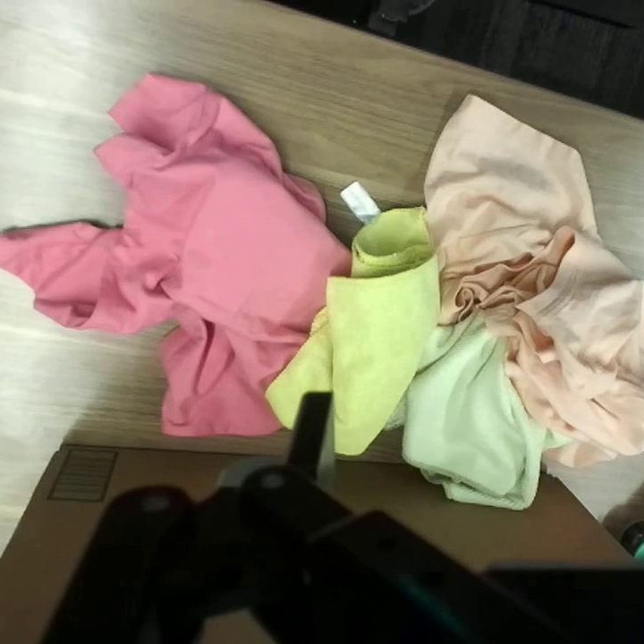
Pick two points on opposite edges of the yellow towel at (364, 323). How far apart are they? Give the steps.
Real size ≈ 8.7 cm
Edges: (325, 301), (421, 355)
Apparent size = sqrt((421 - 325)^2 + (355 - 301)^2) = 110 px
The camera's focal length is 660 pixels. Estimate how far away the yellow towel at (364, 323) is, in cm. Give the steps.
Depth = focal length * real size / apparent size = 660 * 8.7 / 110 = 52.2 cm
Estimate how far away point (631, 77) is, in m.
1.367
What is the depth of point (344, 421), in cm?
53.4
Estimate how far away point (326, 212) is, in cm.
53.9
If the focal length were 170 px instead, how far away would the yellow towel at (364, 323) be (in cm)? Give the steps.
Depth = focal length * real size / apparent size = 170 * 8.7 / 110 = 13.4 cm
